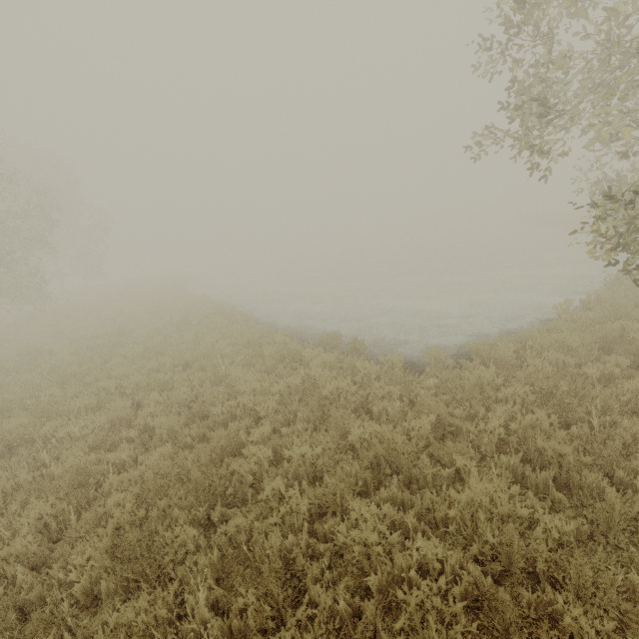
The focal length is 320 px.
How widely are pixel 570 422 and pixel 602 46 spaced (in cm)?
626

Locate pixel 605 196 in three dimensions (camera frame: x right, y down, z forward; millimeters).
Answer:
(4330, -1866, 4836)

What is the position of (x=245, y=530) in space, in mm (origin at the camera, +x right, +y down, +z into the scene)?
(-899, 2552, 3861)

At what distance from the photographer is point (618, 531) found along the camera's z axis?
3172 mm

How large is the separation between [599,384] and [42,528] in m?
8.82

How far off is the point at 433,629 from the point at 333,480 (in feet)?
5.41

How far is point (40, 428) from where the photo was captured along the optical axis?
6.57 m

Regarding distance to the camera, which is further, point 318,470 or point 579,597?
point 318,470

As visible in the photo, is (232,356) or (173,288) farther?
(173,288)

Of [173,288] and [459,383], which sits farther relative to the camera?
[173,288]

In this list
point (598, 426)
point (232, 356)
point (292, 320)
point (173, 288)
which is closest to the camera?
point (598, 426)

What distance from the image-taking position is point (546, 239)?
2666 centimetres

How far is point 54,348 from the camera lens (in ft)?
42.3

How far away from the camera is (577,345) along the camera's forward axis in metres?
6.87

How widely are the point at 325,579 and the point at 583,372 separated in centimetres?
588

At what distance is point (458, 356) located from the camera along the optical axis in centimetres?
784

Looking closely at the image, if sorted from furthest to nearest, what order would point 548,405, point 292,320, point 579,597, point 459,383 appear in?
1. point 292,320
2. point 459,383
3. point 548,405
4. point 579,597

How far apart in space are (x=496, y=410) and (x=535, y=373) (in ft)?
4.91

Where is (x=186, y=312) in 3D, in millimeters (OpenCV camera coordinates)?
(-6196, -348, 14852)

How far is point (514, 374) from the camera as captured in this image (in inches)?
241

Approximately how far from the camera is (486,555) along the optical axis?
3.29 m
